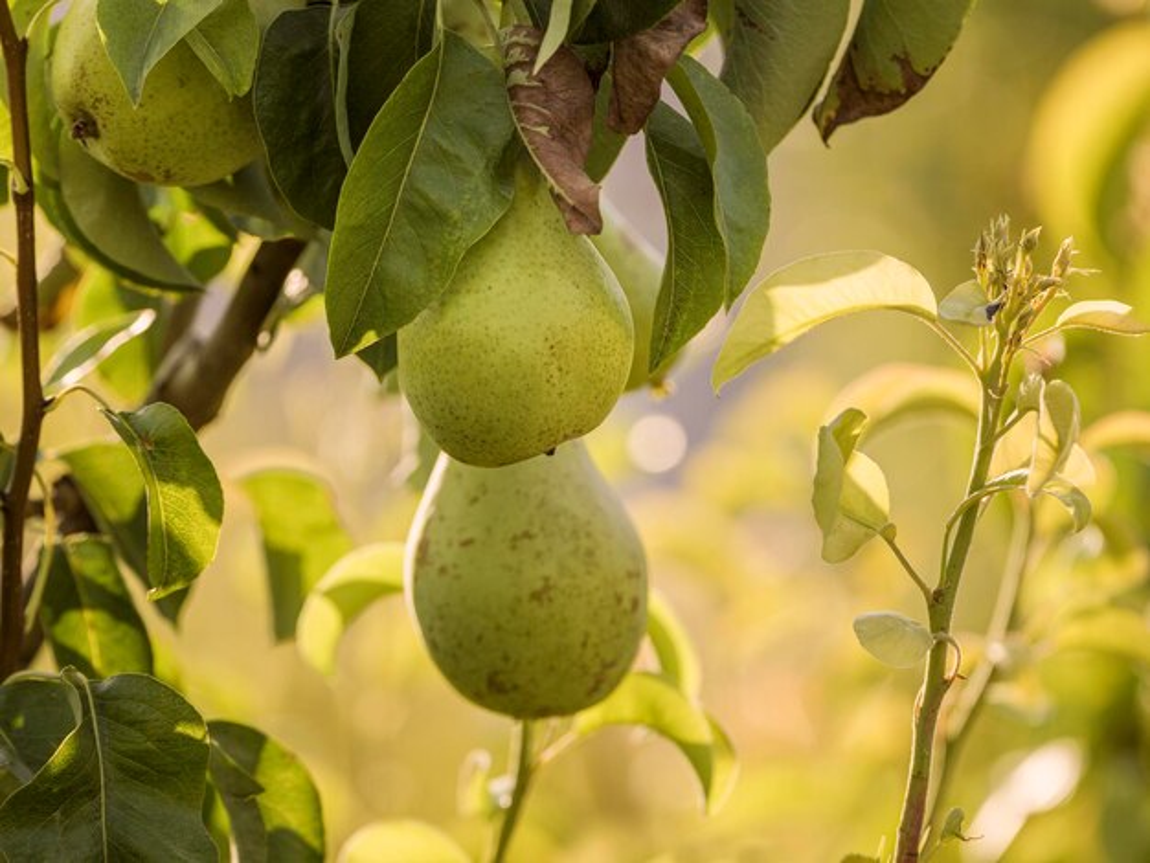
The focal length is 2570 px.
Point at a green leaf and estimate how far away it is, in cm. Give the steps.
Position in the image: (417, 193)
Edges: (344, 355), (480, 54)
Size in the image = sqrt((480 - 344)^2 + (355 - 54)^2) = 330 px
Actual size: about 9.2 cm
Depth = focal length * actual size / size in the image = 2570 * 9.2 / 330 = 71.6 cm
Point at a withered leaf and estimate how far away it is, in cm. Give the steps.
Position in the image: (555, 122)
Edges: (524, 26), (588, 232)
Size in the image = sqrt((588 - 524)^2 + (232 - 26)^2) = 216 px
Actual size: about 6.0 cm
Depth = focal length * actual size / size in the image = 2570 * 6.0 / 216 = 71.4 cm
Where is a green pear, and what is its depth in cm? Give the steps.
Position in the image: (520, 338)
Edges: (465, 459), (564, 224)
Size in the image = sqrt((564 - 465)^2 + (459 - 224)^2) = 255 px
Actual size: about 7.1 cm
Depth = focal length * actual size / size in the image = 2570 * 7.1 / 255 = 71.6 cm
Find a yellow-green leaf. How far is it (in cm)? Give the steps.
Position in the image: (818, 303)
Edges: (719, 353), (913, 268)
Size in the image = sqrt((913 - 719)^2 + (353 - 268)^2) = 212 px
Actual size: about 6.3 cm
Depth = focal length * actual size / size in the image = 2570 * 6.3 / 212 = 76.4 cm
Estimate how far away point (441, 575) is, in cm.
86.7
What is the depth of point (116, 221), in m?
0.84
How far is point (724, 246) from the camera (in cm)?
74.6
